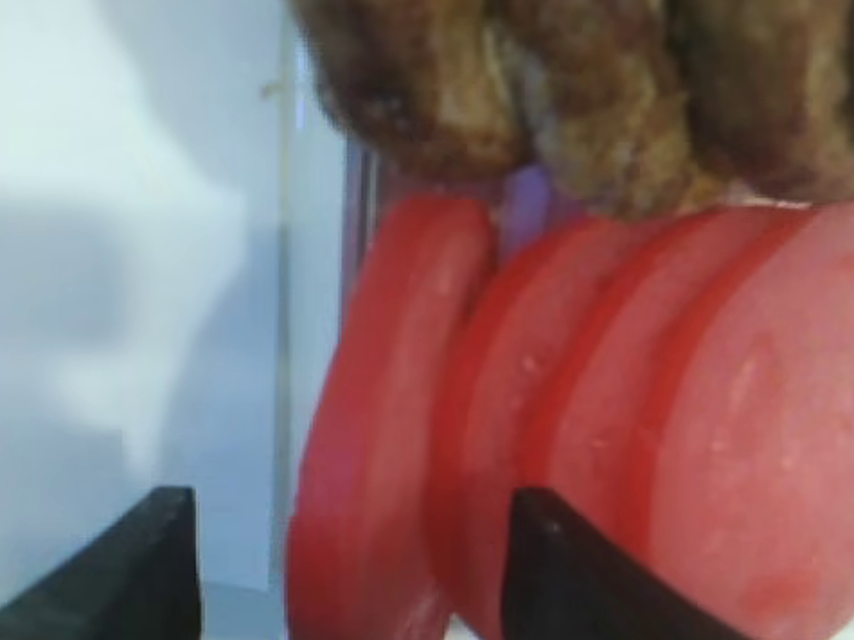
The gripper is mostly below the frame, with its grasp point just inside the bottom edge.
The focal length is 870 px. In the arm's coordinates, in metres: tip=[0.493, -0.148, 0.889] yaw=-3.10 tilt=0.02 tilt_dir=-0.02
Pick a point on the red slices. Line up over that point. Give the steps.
Red slices: at (380, 491)
Spot straight below the gripper: (355, 617)
Offset right in the picture: about 0.003 m
Offset up in the picture: about 0.024 m
Picture right, in the arm's axes = (cos(yaw), sin(yaw)) = (cos(-3.10), sin(-3.10)) = (-0.999, -0.042)
Picture up, in the arm's axes = (-sin(yaw), cos(yaw)) = (0.042, -0.999)
Move = offset right * picture right + offset up * picture up = 0.003 * (-0.999, -0.042) + 0.024 * (0.042, -0.999) = (-0.002, -0.024) m
New position = tip + move = (0.493, -0.148) + (-0.002, -0.024) = (0.491, -0.172) m
Length of the move = sqrt((-0.002)^2 + (-0.024)^2) = 0.024 m
Lined up before moving (within 0.02 m)? 0.024 >= 0.02, so no
